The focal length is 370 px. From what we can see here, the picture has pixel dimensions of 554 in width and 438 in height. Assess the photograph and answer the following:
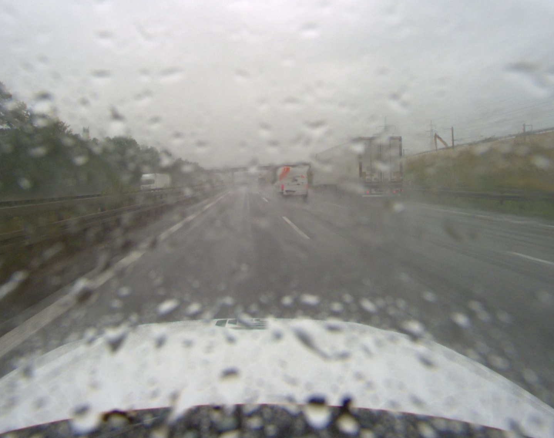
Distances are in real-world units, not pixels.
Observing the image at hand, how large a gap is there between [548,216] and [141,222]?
16017 millimetres

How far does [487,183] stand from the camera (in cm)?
2529

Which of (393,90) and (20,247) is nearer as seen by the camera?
(20,247)

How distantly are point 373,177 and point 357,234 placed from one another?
3.33 metres

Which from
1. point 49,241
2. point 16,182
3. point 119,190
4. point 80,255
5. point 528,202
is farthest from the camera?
point 16,182

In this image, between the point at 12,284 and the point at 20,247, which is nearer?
the point at 12,284

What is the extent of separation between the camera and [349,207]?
22.4 metres

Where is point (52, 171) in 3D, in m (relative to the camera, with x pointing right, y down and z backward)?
(-32.53, -6.70, -50.57)

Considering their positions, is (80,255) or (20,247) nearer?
(20,247)

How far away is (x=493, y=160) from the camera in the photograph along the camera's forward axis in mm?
29498

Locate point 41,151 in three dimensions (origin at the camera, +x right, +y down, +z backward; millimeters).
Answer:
(-35072, -9823, -51416)

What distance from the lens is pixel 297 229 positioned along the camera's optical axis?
11.3m

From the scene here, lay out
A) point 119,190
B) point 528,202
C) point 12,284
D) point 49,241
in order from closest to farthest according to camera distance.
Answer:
point 12,284, point 49,241, point 119,190, point 528,202

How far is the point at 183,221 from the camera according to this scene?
46.1 ft

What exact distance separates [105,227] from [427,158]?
17820 millimetres

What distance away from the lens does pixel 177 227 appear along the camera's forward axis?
12244 mm

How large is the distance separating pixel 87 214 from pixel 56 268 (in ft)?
11.6

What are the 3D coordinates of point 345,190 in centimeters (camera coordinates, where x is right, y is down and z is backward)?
(391, -176, -2241)

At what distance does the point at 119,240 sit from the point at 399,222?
1664 centimetres

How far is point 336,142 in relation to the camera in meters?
22.1

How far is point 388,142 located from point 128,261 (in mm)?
18211

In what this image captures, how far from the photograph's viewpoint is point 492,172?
27.3 meters

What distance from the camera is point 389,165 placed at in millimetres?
22241
